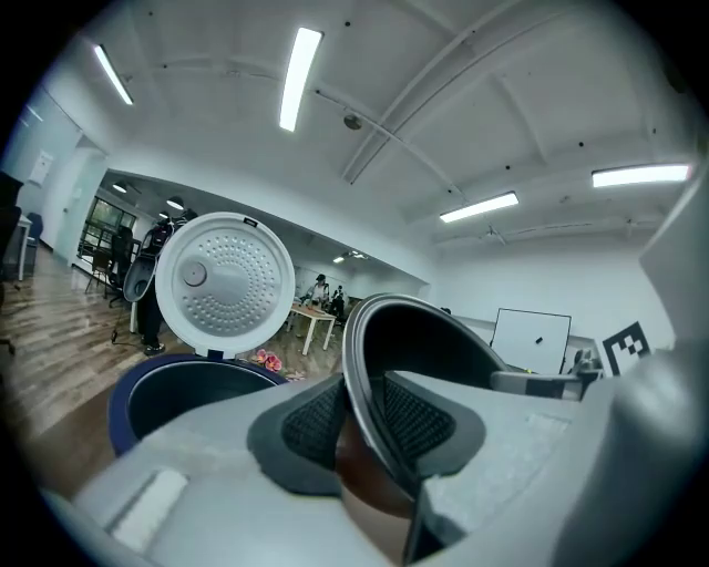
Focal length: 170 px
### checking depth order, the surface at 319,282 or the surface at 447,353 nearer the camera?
The surface at 447,353

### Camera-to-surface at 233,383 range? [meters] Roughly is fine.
About 0.2 m

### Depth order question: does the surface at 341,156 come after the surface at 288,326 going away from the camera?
No

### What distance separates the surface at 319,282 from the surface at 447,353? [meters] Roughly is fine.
About 3.6 m

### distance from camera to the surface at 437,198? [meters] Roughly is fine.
About 2.7 m

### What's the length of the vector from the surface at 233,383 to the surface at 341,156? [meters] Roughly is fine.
About 3.3 m

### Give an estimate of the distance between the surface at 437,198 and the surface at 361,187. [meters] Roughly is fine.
About 1.5 m

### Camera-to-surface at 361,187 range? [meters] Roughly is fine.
About 3.0 m

